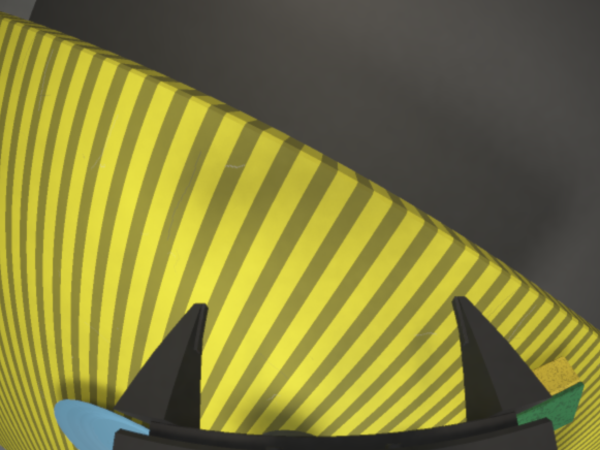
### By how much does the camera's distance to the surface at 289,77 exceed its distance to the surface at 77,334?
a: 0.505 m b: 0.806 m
a

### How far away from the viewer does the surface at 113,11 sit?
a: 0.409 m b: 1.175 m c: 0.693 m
c

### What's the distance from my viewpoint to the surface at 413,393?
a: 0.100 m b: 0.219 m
b

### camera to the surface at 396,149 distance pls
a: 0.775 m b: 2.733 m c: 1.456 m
a

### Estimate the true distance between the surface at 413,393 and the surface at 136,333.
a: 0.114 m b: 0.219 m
b

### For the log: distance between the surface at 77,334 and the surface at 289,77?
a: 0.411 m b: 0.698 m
b

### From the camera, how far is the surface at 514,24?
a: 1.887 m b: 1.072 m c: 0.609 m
c

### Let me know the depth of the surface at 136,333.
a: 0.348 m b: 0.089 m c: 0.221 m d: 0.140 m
c

